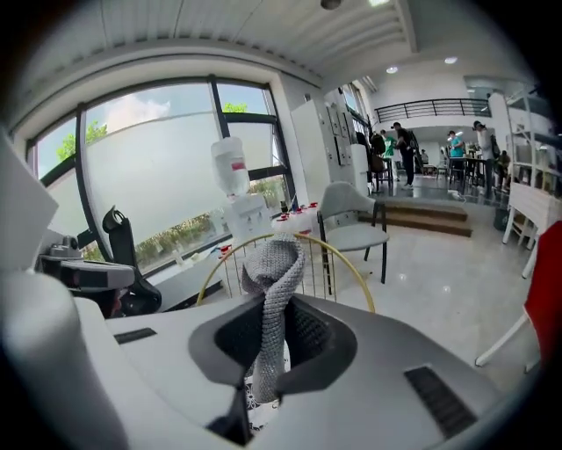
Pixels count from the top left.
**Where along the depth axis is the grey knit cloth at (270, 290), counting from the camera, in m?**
0.083 m

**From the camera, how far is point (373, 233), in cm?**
82.9 cm

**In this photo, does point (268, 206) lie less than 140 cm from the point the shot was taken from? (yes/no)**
No

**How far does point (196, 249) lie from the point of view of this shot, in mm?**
1383 mm

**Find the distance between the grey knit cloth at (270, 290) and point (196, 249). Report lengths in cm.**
162.4 cm

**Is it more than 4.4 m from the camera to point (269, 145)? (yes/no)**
No

